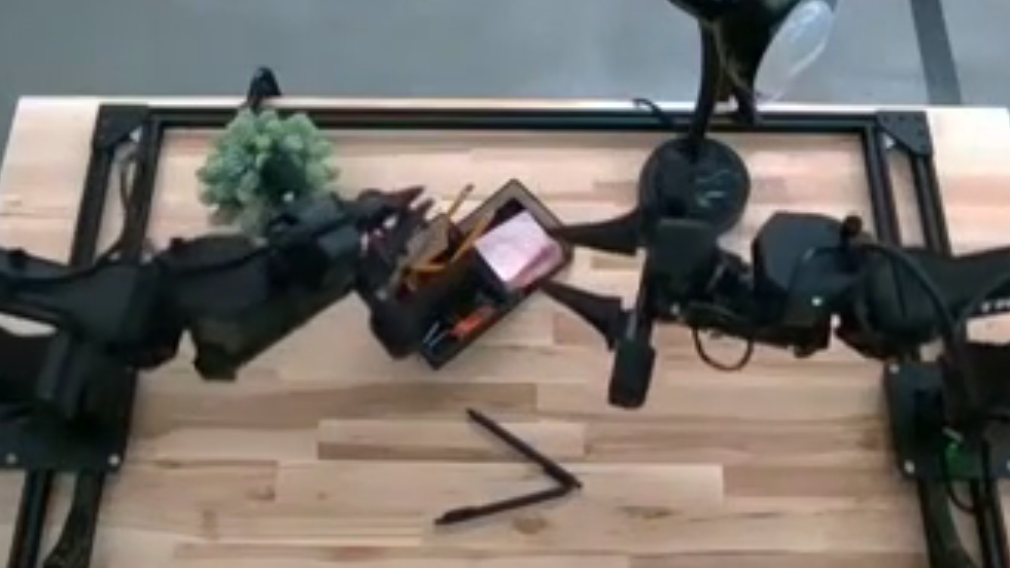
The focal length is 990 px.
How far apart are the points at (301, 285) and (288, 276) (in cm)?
1.3
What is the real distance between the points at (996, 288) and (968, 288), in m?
0.02
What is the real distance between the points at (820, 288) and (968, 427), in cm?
39.9
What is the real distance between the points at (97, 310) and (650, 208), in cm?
41.1
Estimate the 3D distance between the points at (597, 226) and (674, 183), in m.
0.07
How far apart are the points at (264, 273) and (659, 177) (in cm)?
30.4
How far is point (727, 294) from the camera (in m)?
0.70
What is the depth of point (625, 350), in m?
0.69
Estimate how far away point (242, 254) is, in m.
0.66
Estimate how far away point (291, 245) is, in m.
0.72
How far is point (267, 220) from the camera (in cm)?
71.5
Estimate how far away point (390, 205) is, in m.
0.79
